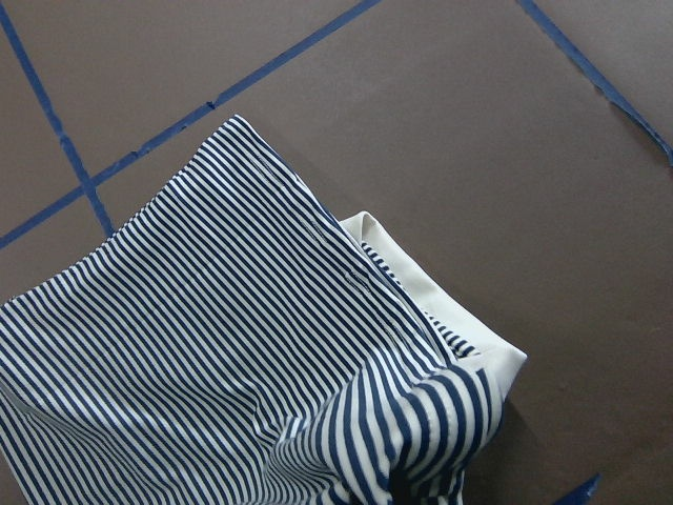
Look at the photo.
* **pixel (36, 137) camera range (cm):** 44.4
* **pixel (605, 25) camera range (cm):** 38.6
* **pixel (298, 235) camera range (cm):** 36.8
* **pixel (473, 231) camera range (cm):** 36.1
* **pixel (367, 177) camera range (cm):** 38.5
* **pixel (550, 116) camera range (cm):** 37.5
